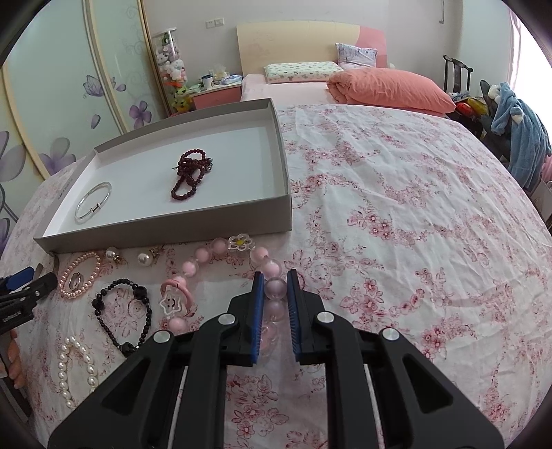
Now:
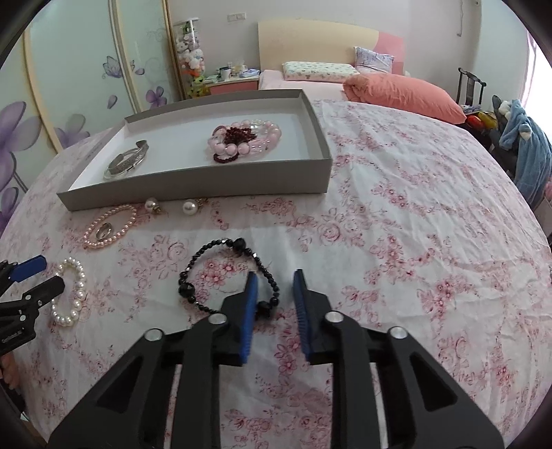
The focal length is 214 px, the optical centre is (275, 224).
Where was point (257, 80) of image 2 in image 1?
[240, 86]
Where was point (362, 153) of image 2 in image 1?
[339, 169]
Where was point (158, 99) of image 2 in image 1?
[142, 114]
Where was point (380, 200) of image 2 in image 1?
[357, 232]
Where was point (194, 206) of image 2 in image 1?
[148, 257]
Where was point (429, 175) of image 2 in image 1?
[419, 187]
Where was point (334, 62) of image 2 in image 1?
[316, 61]
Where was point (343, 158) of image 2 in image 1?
[315, 179]
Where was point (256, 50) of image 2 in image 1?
[237, 55]
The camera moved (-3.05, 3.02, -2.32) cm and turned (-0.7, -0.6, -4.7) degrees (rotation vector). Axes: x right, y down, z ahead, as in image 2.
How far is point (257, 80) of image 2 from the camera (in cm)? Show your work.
Match in image 1: (240, 86)
Lens distortion: too large to triangulate
Depth by eye ≈ 155.0 cm
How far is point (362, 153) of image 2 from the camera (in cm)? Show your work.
Match in image 1: (339, 169)
Lens distortion: too large to triangulate
Depth by eye ≈ 21.7 cm
